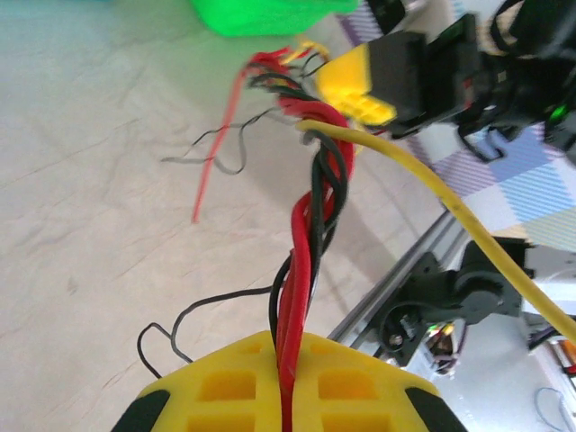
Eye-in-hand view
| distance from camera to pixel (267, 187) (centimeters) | 39.7 |
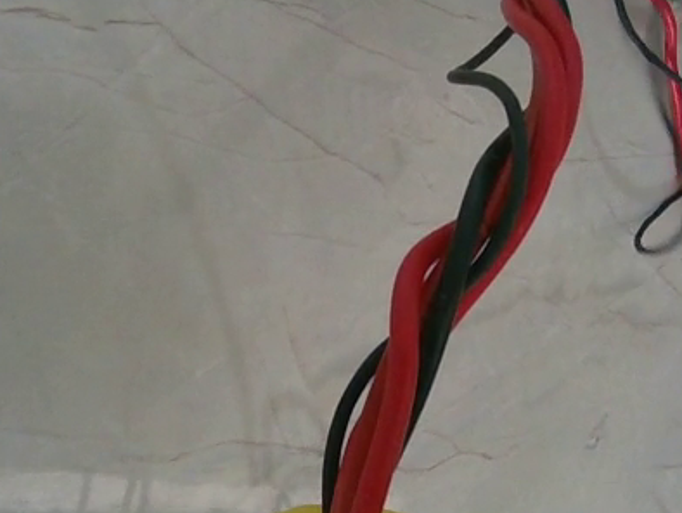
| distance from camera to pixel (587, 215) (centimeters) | 18.8 |
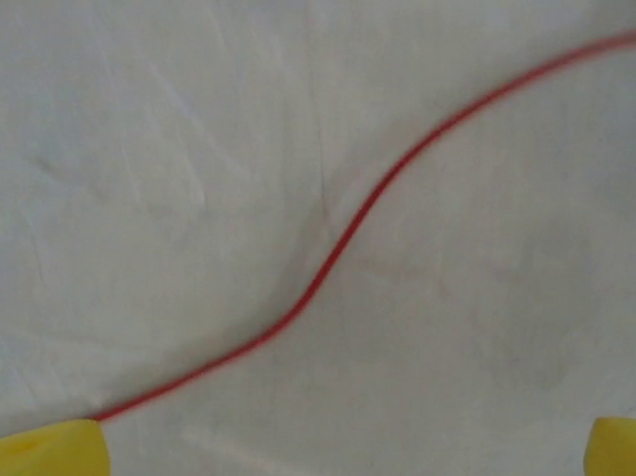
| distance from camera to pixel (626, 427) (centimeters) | 8.0 |
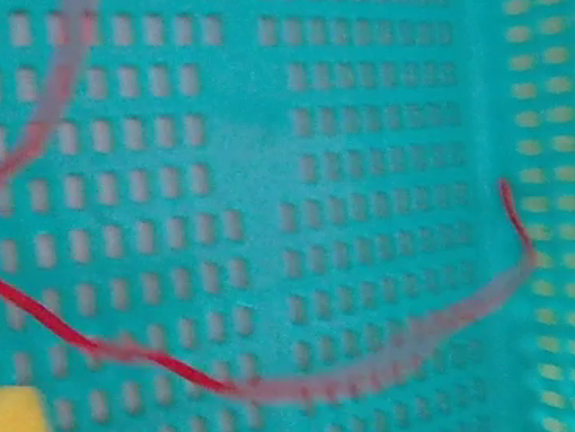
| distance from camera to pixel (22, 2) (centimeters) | 16.5 |
